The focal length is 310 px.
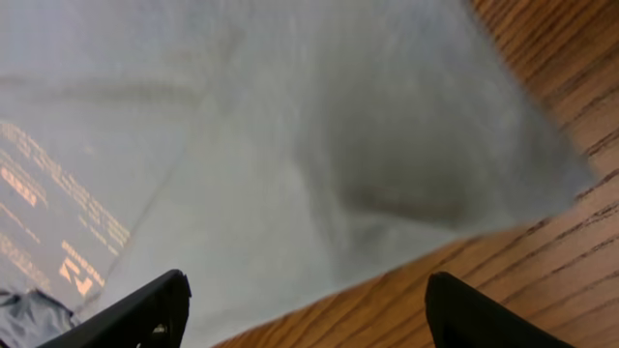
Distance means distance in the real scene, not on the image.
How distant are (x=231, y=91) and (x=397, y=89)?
0.074 metres

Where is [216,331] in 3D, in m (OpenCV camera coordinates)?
(-0.070, 0.123, 0.242)

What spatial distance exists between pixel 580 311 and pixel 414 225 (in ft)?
0.231

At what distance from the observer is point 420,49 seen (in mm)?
107

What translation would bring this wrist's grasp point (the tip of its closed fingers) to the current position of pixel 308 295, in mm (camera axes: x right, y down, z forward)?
(1, 37, 87)

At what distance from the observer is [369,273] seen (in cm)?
15.7

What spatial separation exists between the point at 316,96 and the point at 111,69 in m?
0.120

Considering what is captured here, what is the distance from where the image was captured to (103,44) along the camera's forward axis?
0.540 feet

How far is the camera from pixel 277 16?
0.400 feet

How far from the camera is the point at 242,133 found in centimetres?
15.2

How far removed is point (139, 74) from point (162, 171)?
56 mm

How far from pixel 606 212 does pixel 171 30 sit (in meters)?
0.186

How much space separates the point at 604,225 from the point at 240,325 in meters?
0.212

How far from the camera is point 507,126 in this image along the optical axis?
0.106 metres

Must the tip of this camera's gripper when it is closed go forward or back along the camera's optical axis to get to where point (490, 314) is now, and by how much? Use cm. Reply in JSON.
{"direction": "back", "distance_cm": 3.0}

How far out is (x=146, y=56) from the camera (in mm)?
156

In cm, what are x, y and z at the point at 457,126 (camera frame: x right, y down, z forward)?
(5.4, -1.7, 11.3)

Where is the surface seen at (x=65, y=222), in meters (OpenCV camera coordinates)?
(-0.209, 0.043, 0.268)

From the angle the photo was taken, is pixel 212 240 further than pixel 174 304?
Yes

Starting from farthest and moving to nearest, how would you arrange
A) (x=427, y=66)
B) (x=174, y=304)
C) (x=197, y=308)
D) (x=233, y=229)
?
(x=197, y=308)
(x=233, y=229)
(x=427, y=66)
(x=174, y=304)

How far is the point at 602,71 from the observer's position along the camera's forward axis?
9.1 cm

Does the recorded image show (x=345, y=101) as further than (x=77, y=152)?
No

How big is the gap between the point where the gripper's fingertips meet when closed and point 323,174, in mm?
60

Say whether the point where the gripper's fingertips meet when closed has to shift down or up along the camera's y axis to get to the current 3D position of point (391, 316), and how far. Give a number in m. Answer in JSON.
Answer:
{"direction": "down", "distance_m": 0.041}

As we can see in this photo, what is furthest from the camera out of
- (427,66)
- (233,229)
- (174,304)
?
(233,229)

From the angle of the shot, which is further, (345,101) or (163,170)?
(163,170)

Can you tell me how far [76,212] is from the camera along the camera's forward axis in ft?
0.825
